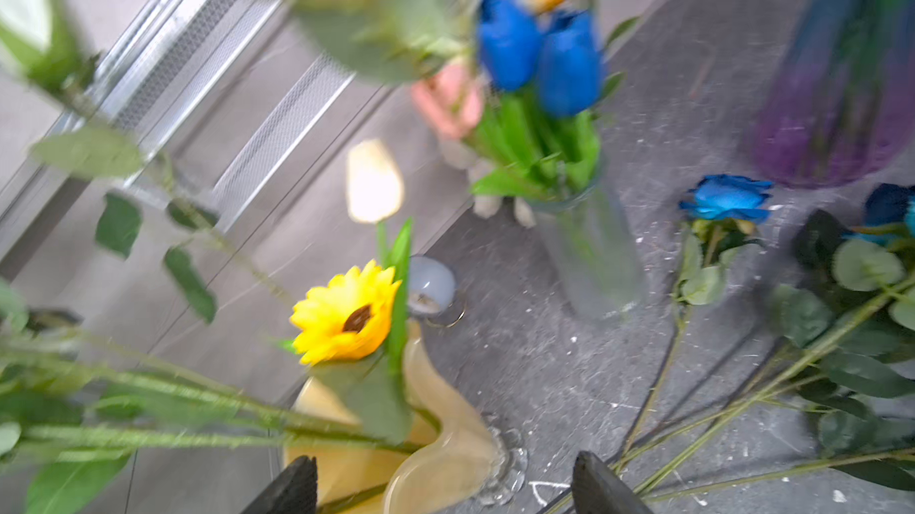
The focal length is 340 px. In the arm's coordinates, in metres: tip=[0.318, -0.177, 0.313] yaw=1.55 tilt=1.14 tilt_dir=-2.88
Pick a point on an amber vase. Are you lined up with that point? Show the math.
Amber vase: pixel (430, 482)
Spot straight below the gripper: (613, 512)
Error right in the image ≈ -0.082 m
Error up in the image ≈ 0.013 m
Image right, in the arm's axes = (cos(yaw), sin(yaw)) = (cos(1.55), sin(1.55)) = (0.021, 1.000)
Image up, in the arm's axes = (-sin(yaw), cos(yaw)) = (-1.000, 0.021)
Move = error right * image right + error up * image up = -0.082 * (0.021, 1.000) + 0.013 * (-1.000, 0.021) = (-0.015, -0.082) m
New position = tip + move = (0.318, -0.177) + (-0.015, -0.082) = (0.303, -0.259) m
Length of the move = sqrt((-0.015)^2 + (-0.082)^2) = 0.083 m
Lined up (within 0.02 m)? 0.083 >= 0.02, so no
